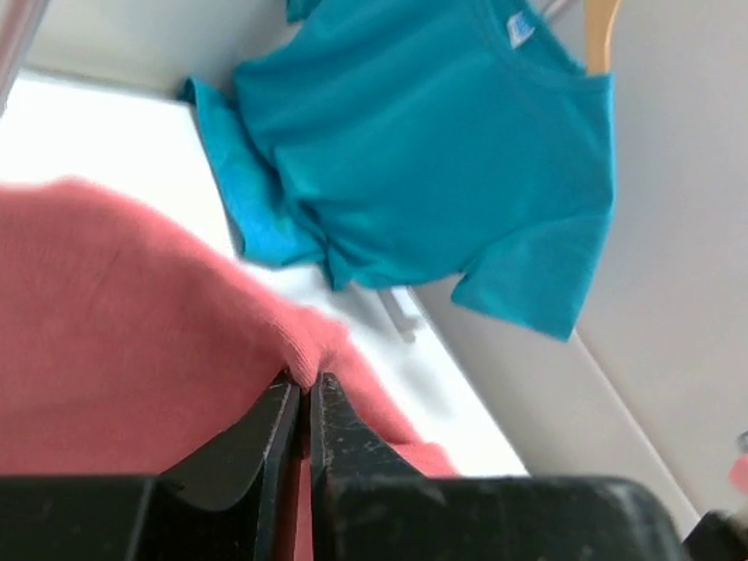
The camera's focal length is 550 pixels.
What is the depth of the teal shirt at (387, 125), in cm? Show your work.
Actual span ~ 49.7 cm
Endpoints: (191, 82), (614, 175)
Apparent span = sqrt((614 - 191)**2 + (175 - 82)**2) = 433 px
Depth = focal length * actual span / apparent span = 550 * 49.7 / 433 = 63.1 cm
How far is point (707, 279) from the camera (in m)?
0.633
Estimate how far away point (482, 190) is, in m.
0.581
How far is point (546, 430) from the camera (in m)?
0.779
